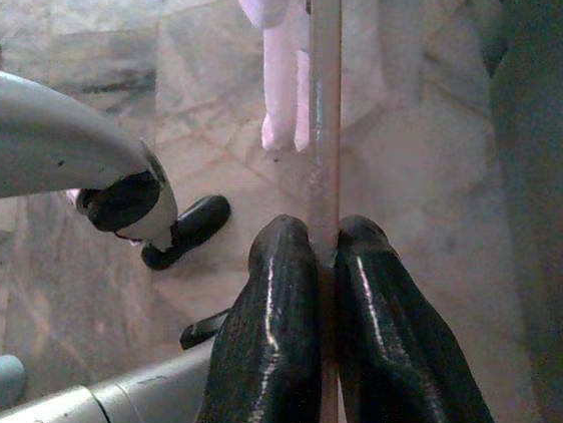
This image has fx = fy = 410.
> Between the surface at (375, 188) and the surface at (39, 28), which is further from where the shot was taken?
surface at (39, 28)
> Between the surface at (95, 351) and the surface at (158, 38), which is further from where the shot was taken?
surface at (158, 38)
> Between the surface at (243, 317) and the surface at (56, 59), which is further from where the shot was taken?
surface at (56, 59)
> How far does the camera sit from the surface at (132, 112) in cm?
82.2
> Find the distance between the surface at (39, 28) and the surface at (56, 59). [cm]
10.8
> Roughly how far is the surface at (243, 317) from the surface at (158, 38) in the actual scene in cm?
91.4
